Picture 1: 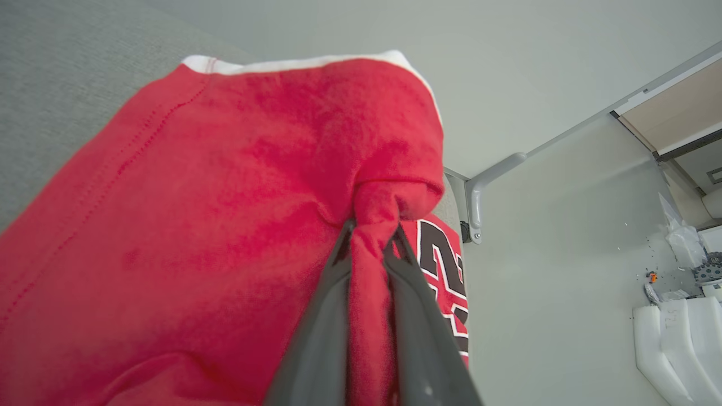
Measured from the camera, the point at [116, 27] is 18.2 centimeters away.
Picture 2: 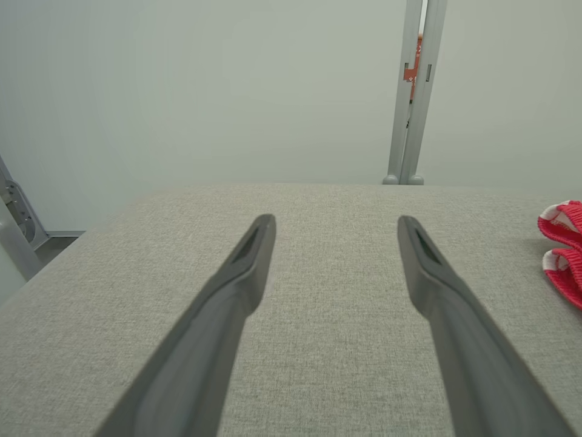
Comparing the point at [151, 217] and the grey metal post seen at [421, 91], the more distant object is the grey metal post seen at [421, 91].
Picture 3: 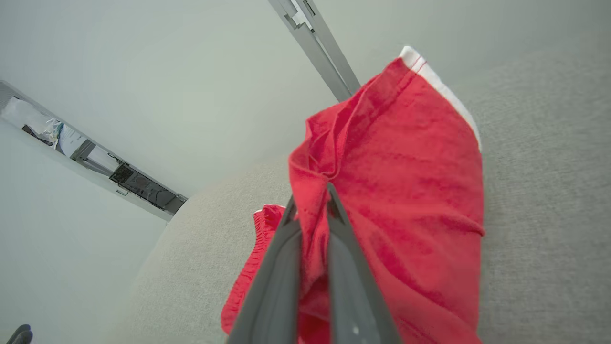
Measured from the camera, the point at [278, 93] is 67.0 centimeters away.
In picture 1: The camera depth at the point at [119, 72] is 16.8 centimeters.
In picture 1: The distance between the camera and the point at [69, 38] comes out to 16.0 centimeters.
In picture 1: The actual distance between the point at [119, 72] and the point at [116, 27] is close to 4.4 centimeters.
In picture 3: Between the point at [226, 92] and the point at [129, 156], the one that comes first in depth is the point at [226, 92].
